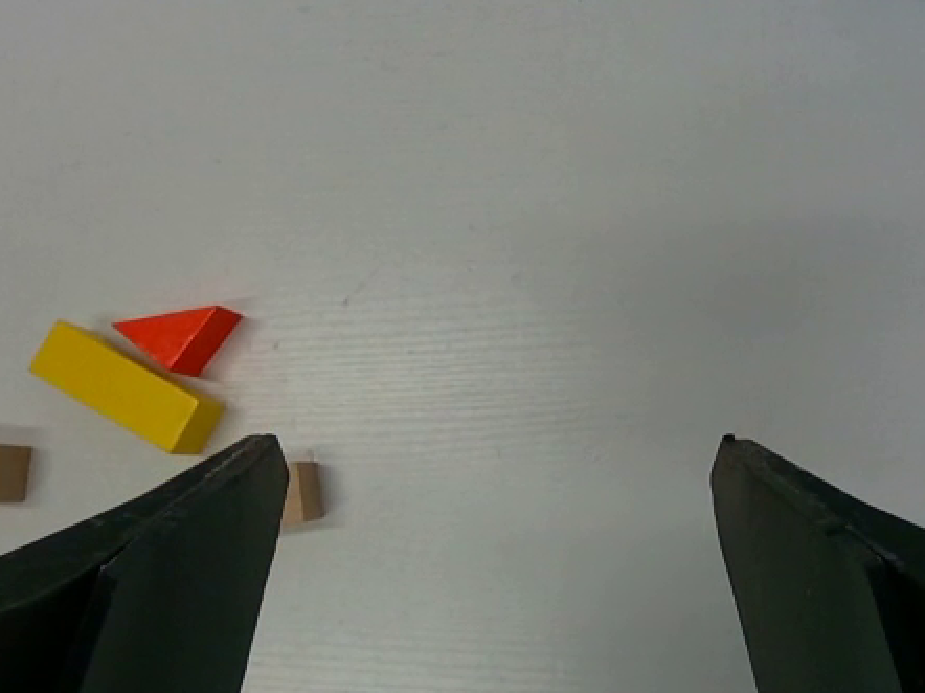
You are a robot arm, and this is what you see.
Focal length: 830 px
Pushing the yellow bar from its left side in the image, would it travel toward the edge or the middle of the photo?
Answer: the middle
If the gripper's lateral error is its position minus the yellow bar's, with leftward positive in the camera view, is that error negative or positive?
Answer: negative
